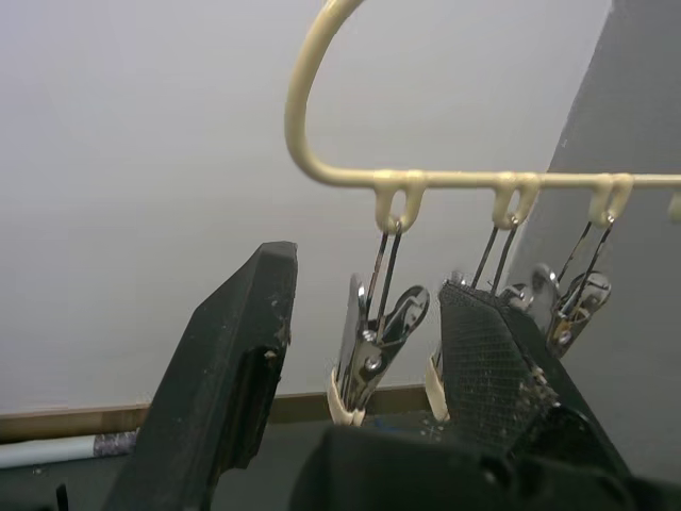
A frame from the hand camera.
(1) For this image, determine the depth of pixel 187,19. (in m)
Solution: Roughly 0.510 m.
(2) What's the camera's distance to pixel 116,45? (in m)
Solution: Roughly 0.502 m.
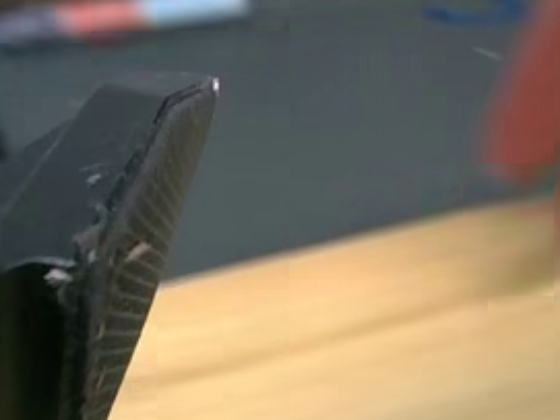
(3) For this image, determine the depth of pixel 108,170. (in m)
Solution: Roughly 0.074 m.
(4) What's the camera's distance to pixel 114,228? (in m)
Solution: Roughly 0.069 m.
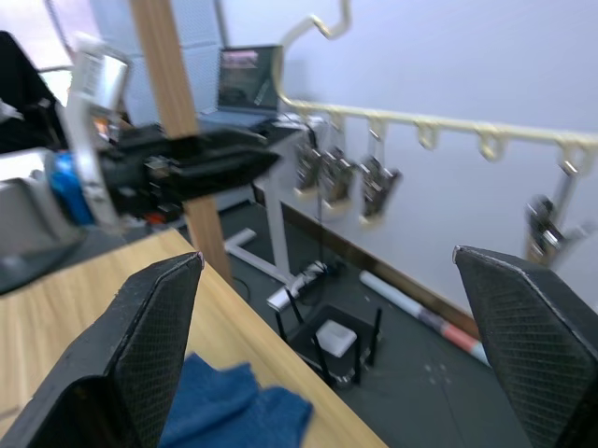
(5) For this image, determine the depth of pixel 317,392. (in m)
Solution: Roughly 0.354 m.
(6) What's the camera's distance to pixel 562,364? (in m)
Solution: Roughly 0.064 m.
